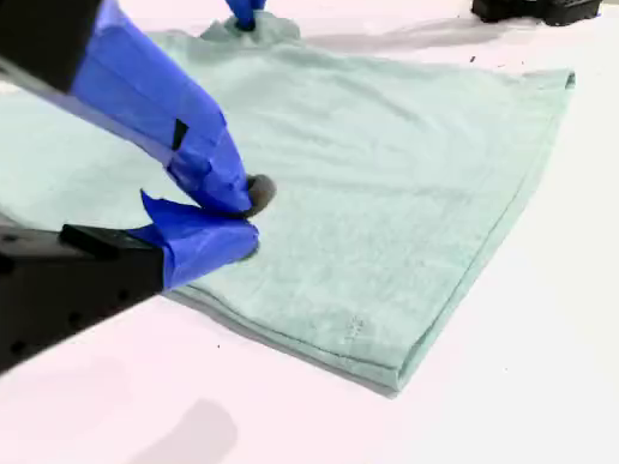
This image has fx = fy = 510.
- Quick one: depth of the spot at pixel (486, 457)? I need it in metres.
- Approximately 0.131 metres.
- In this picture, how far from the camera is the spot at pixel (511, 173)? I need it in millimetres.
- The spot at pixel (511, 173) sits about 231 millimetres away.
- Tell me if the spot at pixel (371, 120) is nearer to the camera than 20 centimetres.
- No
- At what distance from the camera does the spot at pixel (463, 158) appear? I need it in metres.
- Approximately 0.241 metres.
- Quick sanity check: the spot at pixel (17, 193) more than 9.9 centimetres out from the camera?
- Yes
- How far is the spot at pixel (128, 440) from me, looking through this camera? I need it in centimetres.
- I'd say 13.6 centimetres.
